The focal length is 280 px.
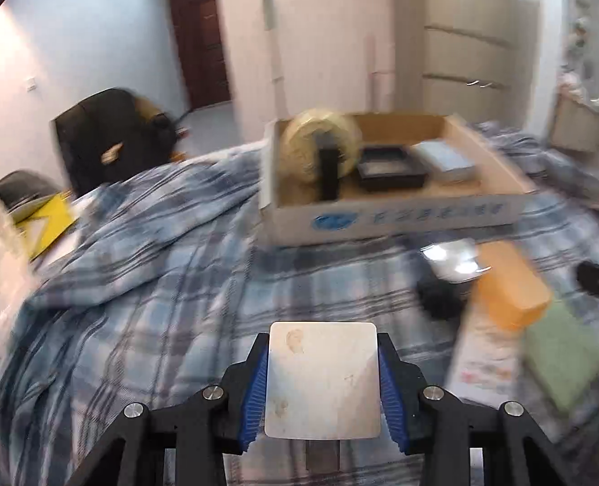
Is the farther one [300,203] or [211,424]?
[300,203]

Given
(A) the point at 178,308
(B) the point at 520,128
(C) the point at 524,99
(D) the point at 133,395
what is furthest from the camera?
(B) the point at 520,128

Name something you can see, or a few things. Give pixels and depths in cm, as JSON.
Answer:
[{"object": "white square tile", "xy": [323, 380], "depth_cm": 9.7}]

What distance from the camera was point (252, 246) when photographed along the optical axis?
0.208 metres

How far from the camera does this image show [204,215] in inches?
10.07

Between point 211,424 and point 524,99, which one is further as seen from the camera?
point 524,99

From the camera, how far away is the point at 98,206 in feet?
0.905

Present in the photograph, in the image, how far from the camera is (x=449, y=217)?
0.202 metres

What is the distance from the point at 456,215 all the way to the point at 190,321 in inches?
8.64

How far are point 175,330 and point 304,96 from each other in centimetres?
158.2

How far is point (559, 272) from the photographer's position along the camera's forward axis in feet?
0.533

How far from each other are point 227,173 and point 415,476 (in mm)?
312

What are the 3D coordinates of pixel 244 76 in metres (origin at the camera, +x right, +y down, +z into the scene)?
(-0.332, -0.959, 1.369)

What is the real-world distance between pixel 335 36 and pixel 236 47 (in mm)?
547

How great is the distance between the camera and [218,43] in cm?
307.8

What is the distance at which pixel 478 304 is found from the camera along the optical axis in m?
0.140

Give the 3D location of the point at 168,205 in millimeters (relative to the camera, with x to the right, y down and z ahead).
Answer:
(-131, -39, 256)

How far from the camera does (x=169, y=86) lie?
306.4cm
